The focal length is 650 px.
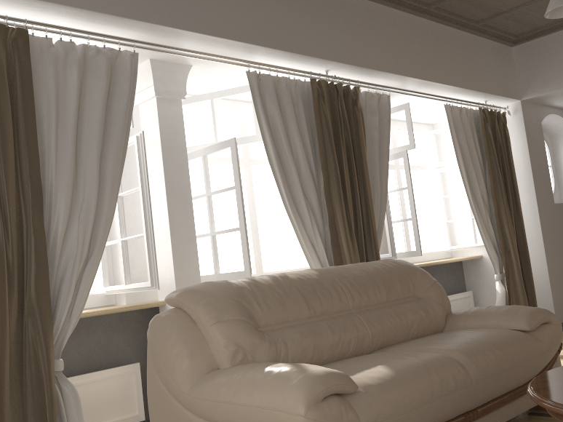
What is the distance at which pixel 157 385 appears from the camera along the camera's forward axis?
2784mm

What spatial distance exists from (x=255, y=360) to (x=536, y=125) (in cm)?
511

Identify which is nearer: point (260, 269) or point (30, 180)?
point (30, 180)

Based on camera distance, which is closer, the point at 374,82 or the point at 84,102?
the point at 84,102

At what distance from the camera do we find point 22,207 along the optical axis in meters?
2.97

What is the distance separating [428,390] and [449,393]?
0.14 meters

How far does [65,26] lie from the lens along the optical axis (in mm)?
3319

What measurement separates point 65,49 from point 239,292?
5.02 feet

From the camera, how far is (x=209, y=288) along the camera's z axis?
2906 mm

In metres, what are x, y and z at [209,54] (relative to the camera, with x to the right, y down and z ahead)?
(-0.43, -0.93, 3.83)

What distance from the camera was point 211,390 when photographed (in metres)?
2.49

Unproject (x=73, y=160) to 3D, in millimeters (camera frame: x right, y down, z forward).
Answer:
(-1035, -251, 3157)

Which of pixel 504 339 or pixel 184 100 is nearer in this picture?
pixel 504 339

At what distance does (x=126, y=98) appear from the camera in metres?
3.44

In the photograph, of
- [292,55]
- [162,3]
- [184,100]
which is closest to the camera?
[162,3]

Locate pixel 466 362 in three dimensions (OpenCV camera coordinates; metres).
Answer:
(0.82, 0.67, 2.91)

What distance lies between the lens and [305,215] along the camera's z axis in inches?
171

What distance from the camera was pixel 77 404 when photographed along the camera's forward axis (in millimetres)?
2997

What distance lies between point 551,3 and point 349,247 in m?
2.15

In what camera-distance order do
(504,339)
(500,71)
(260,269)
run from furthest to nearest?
1. (500,71)
2. (260,269)
3. (504,339)

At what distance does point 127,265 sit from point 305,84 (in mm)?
1771

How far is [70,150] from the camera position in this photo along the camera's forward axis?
10.4 feet

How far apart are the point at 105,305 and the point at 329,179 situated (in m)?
1.72
